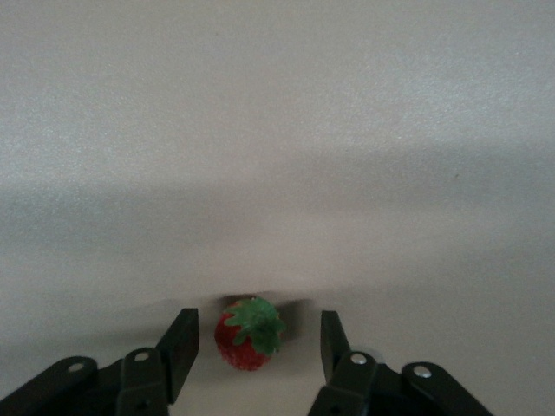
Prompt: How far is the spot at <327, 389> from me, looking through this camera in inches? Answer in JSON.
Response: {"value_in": 3.6}

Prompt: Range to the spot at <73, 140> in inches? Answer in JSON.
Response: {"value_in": 6.2}

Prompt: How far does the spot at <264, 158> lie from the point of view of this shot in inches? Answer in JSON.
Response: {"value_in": 6.3}

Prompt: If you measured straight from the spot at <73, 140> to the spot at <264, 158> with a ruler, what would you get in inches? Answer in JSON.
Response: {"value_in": 3.6}

